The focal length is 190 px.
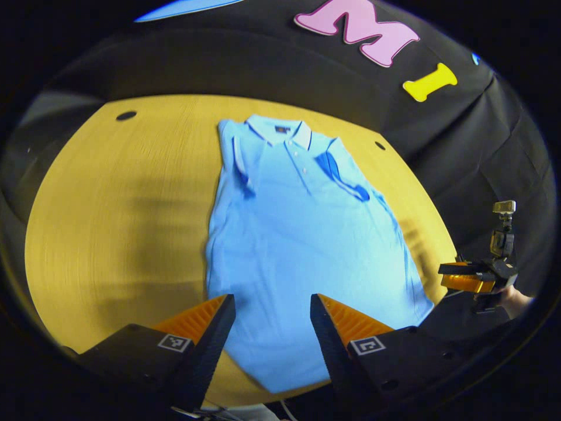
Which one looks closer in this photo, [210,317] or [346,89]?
[210,317]

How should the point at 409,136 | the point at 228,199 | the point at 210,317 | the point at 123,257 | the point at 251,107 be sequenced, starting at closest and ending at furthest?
the point at 210,317 < the point at 123,257 < the point at 228,199 < the point at 251,107 < the point at 409,136

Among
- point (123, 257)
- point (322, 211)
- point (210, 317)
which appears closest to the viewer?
point (210, 317)

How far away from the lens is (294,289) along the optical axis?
206mm

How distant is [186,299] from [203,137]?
0.31 metres

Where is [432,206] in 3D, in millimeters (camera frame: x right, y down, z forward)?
(602, -22, 558)

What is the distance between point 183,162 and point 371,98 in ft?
2.08

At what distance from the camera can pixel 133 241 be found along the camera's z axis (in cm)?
16.7

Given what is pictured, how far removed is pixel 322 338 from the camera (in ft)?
0.30

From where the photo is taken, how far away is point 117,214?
17.3 centimetres

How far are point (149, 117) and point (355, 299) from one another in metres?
0.56

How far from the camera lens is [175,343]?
53mm

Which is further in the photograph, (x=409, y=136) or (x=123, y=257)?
(x=409, y=136)

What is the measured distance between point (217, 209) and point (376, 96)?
658 mm

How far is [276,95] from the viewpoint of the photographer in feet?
1.52

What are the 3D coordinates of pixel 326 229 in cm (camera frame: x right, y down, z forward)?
(6.9, 3.2, 27.5)

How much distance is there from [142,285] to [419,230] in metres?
0.59

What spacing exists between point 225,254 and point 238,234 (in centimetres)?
3.2

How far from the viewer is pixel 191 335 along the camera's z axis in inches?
2.75

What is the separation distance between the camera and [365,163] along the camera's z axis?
0.47 meters

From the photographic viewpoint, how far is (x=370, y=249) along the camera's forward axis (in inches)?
11.30

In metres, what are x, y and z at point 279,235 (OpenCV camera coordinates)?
(-0.002, 0.037, 0.240)

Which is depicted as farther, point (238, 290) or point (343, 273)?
point (343, 273)
